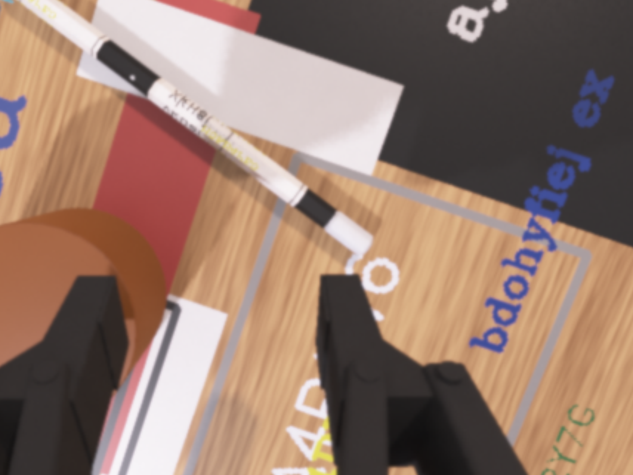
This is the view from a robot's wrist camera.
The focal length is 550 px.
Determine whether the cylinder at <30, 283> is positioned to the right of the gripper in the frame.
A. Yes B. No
B
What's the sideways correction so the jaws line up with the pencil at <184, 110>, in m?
0.014 m to the left
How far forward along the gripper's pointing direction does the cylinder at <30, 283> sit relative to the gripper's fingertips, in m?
0.012 m
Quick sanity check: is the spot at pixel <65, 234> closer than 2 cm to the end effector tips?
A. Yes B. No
B
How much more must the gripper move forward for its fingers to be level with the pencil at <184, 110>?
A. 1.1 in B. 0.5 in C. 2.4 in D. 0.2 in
C
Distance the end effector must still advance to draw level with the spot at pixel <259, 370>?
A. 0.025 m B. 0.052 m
A
